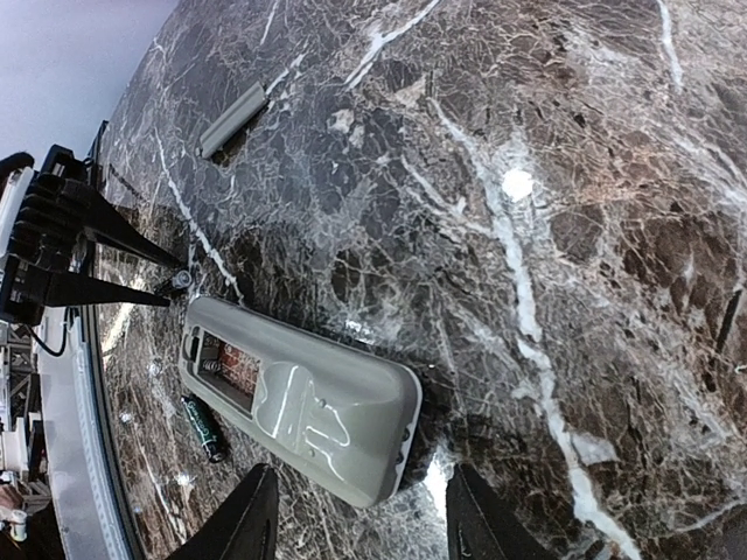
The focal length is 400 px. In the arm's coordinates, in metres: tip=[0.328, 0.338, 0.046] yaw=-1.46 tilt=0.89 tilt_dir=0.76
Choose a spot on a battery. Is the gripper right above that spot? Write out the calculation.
Battery: at (203, 422)
Going straight down, the gripper lands at: (424, 460)
Error right in the image ≈ -0.126 m
Error up in the image ≈ 0.000 m
Image right, in the arm's axes = (cos(yaw), sin(yaw)) = (cos(-1.46), sin(-1.46)) = (0.111, -0.994)
Image up, in the arm's axes = (-sin(yaw), cos(yaw)) = (0.994, 0.111)
Move = error right × image right + error up × image up = -0.126 × (0.111, -0.994) + 0.000 × (0.994, 0.111) = (-0.014, 0.125) m
New position = tip + move = (0.328, 0.338) + (-0.014, 0.125) = (0.314, 0.463) m
Distance to move = √((-0.014)² + 0.125²) = 0.126 m
Lined up (within 0.02 m)? 0.126 ≥ 0.02, so no
